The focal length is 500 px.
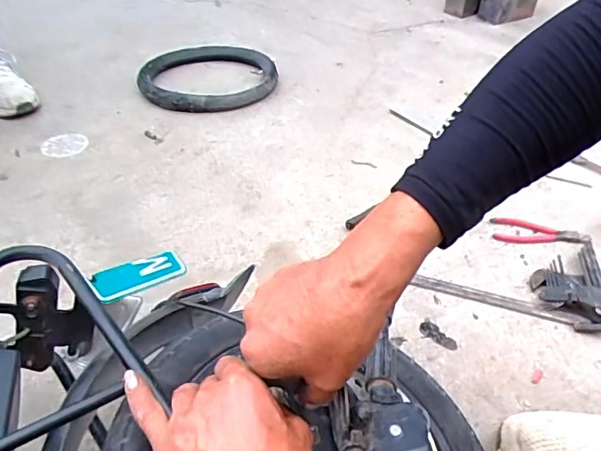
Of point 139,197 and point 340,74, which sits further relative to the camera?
point 340,74

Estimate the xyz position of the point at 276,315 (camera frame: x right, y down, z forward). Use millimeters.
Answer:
(-15, 57, 316)

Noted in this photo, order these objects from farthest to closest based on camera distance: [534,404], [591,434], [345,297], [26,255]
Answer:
[534,404] → [591,434] → [26,255] → [345,297]

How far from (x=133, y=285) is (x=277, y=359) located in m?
0.193

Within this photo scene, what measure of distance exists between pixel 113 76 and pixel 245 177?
44.0cm

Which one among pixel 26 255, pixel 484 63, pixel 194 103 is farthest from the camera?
pixel 484 63

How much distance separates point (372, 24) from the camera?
59.84 inches

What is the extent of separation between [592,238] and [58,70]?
1080mm

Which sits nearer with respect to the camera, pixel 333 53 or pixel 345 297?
pixel 345 297

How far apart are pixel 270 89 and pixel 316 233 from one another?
0.462m

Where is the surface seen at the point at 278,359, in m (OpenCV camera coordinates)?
(-0.014, 0.083, 0.311)

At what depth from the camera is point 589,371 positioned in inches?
24.54

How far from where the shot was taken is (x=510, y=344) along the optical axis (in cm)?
65.1

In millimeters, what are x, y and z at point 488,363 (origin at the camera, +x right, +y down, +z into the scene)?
(236, 173, 629)

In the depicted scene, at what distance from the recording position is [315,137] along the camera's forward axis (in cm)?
101.9

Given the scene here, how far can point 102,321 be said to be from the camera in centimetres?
38.4

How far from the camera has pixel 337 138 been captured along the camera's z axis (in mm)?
1023

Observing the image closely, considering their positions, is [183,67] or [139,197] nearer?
[139,197]

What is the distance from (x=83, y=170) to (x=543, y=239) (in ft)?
2.553

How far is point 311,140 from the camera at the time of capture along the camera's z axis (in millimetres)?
1012

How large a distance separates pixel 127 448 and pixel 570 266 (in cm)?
67.4

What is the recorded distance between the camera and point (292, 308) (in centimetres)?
31.1

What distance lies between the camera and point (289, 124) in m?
1.047
